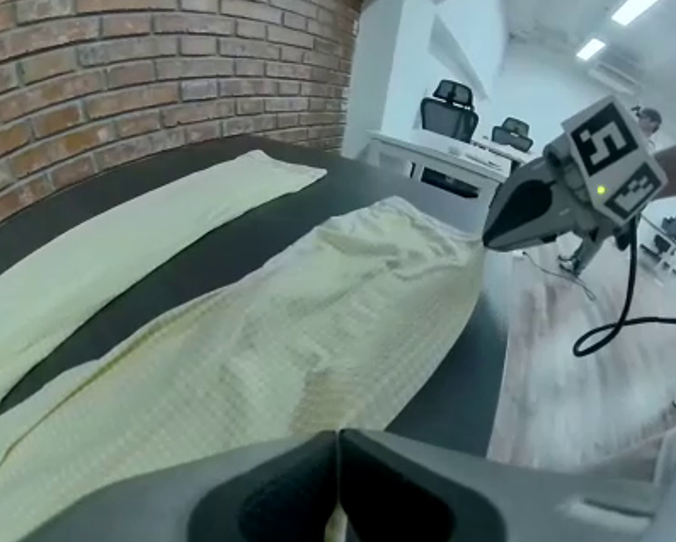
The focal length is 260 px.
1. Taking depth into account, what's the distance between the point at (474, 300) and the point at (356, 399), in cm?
The point at (474, 300) and the point at (356, 399) are 17.8 cm apart.
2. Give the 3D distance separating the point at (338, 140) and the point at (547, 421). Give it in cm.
As the crow flies, the point at (338, 140) to the point at (547, 421) is 172.6 cm.
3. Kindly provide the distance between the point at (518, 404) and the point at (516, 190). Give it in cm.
The vector from the point at (518, 404) to the point at (516, 190) has a length of 119.8 cm.
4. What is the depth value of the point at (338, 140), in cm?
From the lens, the point at (338, 140) is about 127.2 cm away.
